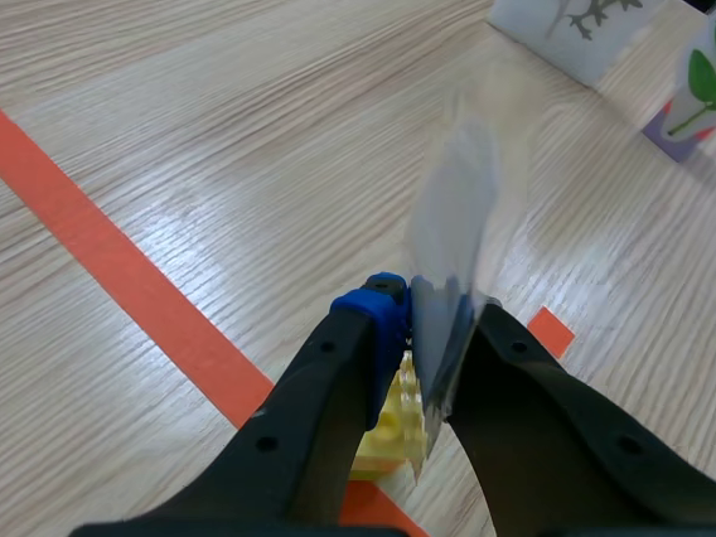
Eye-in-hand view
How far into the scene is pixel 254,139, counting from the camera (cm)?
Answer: Maybe 25.2 cm.
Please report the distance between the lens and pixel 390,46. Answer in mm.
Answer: Pixel 390,46 sits about 320 mm away.
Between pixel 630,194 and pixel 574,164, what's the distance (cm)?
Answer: My estimate is 3.8 cm.
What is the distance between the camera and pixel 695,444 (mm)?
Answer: The camera is 212 mm from pixel 695,444.
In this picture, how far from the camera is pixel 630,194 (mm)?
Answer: Pixel 630,194 sits about 294 mm away.
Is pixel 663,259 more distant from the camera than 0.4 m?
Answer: no
